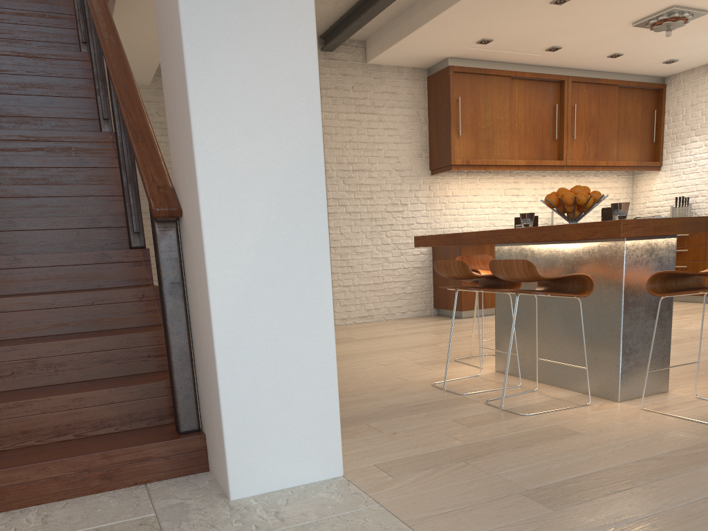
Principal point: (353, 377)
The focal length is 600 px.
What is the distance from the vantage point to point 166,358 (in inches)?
111

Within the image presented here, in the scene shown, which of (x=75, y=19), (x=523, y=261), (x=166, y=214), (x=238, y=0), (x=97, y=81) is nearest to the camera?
(x=238, y=0)

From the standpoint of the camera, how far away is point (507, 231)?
3.15 metres

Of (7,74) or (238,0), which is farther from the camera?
(7,74)

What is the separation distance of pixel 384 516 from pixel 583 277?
1.75 meters

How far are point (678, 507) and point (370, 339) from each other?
4016 mm

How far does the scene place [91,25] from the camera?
3.79 meters

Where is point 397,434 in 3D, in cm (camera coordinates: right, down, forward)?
(20, 27, 282)

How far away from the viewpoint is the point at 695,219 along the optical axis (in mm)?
2683

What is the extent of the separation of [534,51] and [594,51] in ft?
2.30

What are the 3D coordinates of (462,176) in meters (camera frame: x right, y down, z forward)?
(1.31, -2.43, 7.28)

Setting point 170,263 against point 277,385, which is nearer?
point 277,385

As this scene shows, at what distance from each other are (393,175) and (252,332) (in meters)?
5.32

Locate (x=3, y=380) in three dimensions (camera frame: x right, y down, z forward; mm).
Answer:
(-1481, 12, 2543)

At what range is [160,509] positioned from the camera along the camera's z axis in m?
2.13

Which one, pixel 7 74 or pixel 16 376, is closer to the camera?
pixel 16 376

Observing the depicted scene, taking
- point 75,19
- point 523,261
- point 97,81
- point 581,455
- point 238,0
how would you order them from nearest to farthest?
point 238,0 < point 581,455 < point 523,261 < point 97,81 < point 75,19

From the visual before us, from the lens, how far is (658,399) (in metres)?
3.16

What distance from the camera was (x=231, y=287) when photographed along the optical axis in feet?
6.69

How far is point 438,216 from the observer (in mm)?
7230

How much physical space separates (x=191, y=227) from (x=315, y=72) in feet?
2.21

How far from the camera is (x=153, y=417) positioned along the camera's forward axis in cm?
259

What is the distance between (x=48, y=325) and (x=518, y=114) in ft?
19.9
